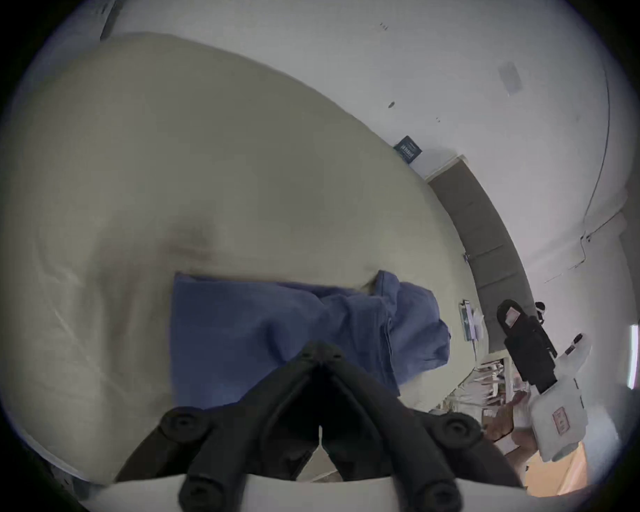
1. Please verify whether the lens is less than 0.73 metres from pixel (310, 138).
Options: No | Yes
Yes
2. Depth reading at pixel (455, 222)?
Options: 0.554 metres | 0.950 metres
0.950 metres
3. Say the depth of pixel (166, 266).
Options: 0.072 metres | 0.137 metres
0.137 metres
